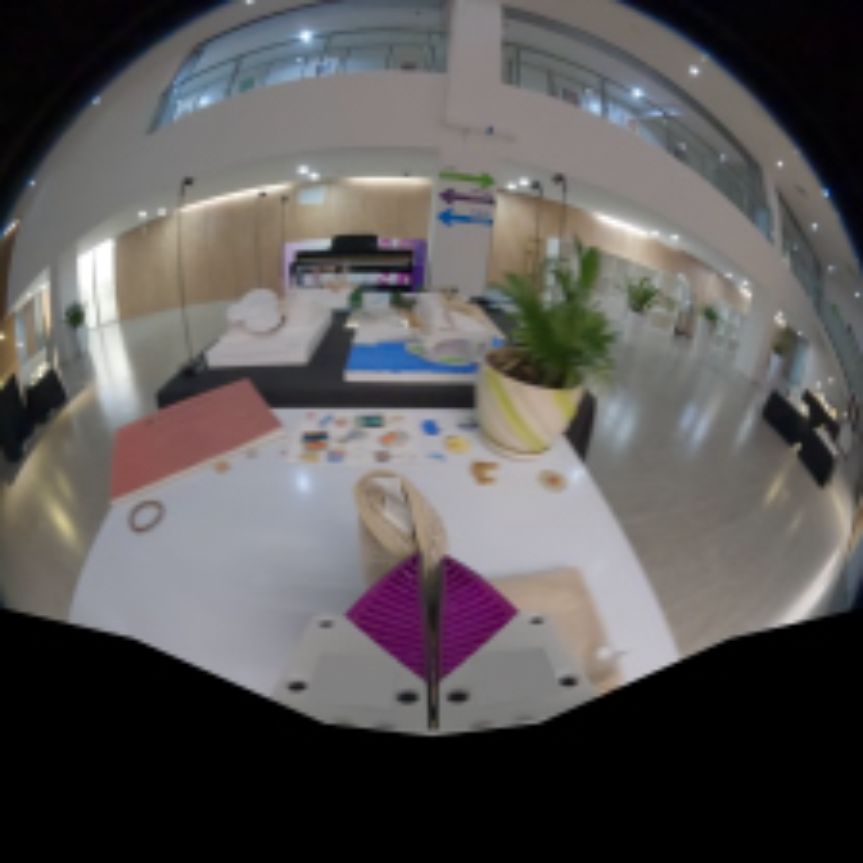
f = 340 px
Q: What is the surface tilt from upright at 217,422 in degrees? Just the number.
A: 89
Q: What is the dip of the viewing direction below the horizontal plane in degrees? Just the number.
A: 34
